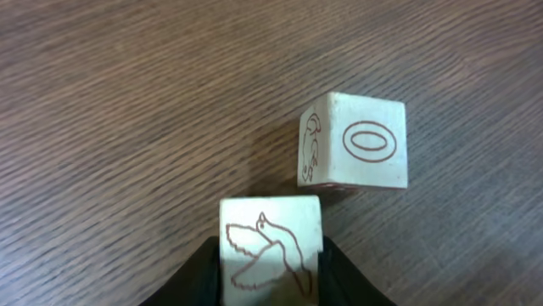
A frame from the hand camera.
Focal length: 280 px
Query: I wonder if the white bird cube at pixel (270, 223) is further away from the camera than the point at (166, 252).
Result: no
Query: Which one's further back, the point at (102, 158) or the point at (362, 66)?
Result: the point at (362, 66)
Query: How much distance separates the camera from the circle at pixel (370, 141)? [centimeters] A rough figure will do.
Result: ~9 centimeters
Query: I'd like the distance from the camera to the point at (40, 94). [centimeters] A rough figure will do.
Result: ~10 centimeters
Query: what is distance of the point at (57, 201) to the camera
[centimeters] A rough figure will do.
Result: ~10 centimeters
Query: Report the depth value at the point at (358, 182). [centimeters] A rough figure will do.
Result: ~9 centimeters
